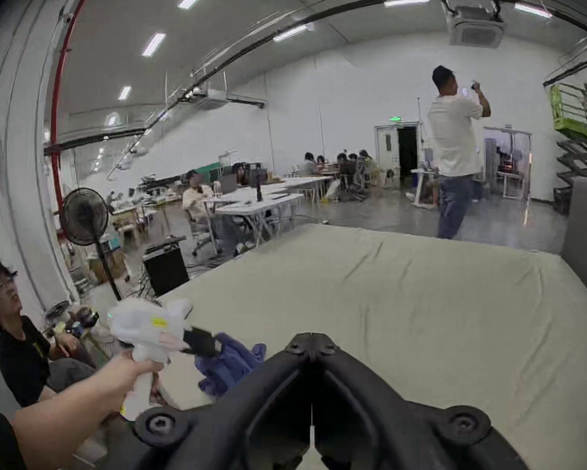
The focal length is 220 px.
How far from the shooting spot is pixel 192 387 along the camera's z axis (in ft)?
1.486

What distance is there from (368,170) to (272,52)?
18.253 feet

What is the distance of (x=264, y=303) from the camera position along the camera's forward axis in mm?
813

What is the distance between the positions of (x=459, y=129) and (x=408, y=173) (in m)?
5.759

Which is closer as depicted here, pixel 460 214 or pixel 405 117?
pixel 460 214

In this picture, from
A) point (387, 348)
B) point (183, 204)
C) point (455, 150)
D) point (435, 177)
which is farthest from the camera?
point (435, 177)

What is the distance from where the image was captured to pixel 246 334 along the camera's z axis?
2.163 ft

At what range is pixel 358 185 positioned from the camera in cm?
473.2

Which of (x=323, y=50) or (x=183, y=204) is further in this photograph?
(x=323, y=50)

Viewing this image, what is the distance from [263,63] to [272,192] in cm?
786.4

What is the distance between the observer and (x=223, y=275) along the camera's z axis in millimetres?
1082

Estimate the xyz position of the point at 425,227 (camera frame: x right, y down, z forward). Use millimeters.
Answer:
(1923, -124, 2806)

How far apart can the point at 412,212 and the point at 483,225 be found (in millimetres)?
1339

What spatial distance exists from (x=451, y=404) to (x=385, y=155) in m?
7.251

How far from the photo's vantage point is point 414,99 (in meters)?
5.128

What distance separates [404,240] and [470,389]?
1.014 meters

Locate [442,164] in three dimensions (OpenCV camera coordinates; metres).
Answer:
(1.181, -0.580, 1.420)

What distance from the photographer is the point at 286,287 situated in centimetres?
90.9

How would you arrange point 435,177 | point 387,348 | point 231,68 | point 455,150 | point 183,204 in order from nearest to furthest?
point 387,348 → point 455,150 → point 183,204 → point 435,177 → point 231,68

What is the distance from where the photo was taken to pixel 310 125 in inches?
294.27

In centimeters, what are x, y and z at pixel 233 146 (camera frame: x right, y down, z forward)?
(-305.8, -442.5, 1017.4)

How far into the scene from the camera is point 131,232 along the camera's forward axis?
3.888 metres
